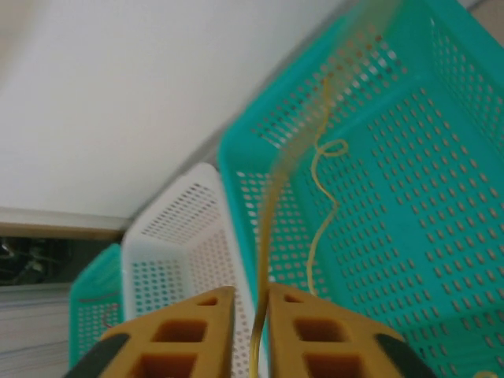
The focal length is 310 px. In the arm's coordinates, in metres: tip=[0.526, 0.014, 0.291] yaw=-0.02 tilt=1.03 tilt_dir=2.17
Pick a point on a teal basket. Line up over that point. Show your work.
Teal basket: at (410, 253)
Spot straight below the gripper: (460, 289)
Offset right in the picture ≈ -0.037 m
Offset up in the picture ≈ 0.033 m
Picture right, in the arm's axes = (cos(yaw), sin(yaw)) = (cos(-0.02), sin(-0.02)) = (1.000, -0.020)
Picture up, in the arm's axes = (-sin(yaw), cos(yaw)) = (0.020, 1.000)
Move = offset right * picture right + offset up * picture up = -0.037 * (1.000, -0.020) + 0.033 * (0.020, 1.000) = (-0.036, 0.034) m
Target = tip + move = (0.526, 0.014) + (-0.036, 0.034) = (0.490, 0.048) m
Length of the move = sqrt((-0.036)^2 + 0.034^2) = 0.050 m
Lined up already (within 0.02 m)? 0.050 >= 0.02, so no
